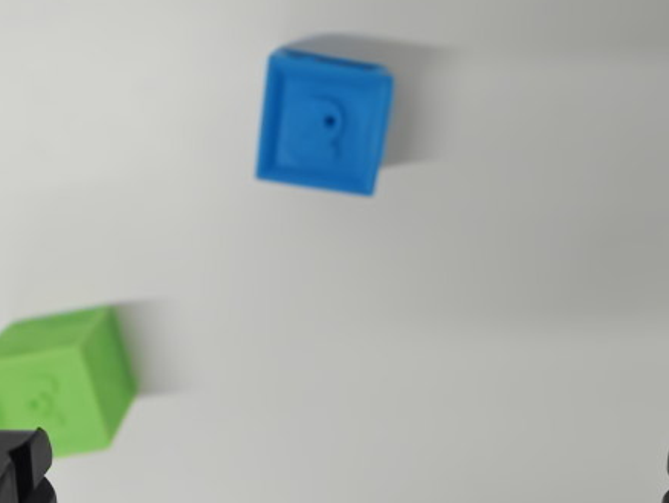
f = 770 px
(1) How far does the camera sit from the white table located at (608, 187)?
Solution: 0.393 metres
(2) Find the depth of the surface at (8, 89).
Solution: 0.384 metres
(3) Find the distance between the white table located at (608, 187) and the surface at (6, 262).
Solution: 0.312 metres
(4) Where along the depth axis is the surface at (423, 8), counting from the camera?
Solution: 0.369 metres
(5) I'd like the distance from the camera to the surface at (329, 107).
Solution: 0.333 metres
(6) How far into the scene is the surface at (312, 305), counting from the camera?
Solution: 0.414 metres
